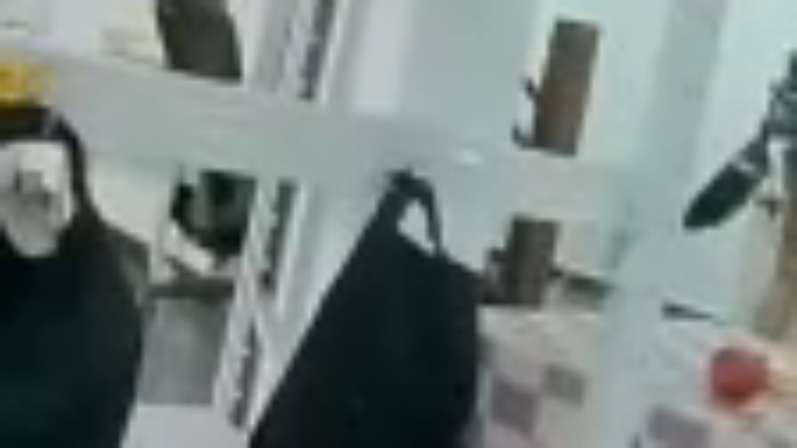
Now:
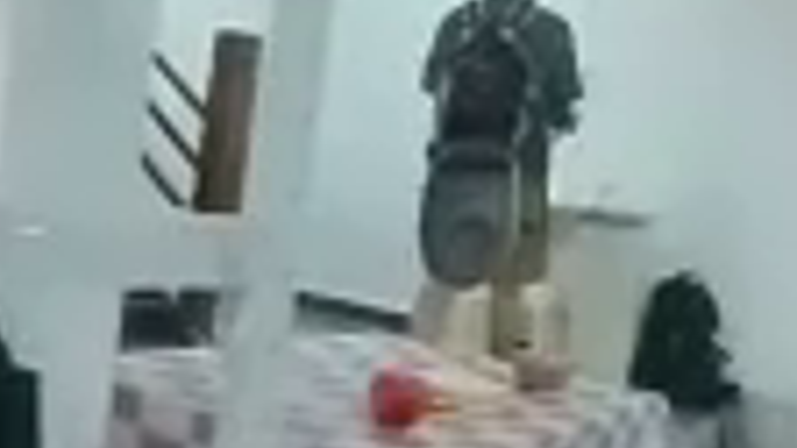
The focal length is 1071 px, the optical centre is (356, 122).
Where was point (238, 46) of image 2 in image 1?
[574, 34]
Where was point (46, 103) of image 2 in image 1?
[439, 62]
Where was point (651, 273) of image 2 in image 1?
out of view
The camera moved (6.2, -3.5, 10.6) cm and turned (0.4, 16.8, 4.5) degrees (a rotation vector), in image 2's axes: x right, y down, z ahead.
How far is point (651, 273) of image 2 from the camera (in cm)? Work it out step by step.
Same point in image 1: out of view, so can't triangulate
Estimated depth ≈ 438.0 cm
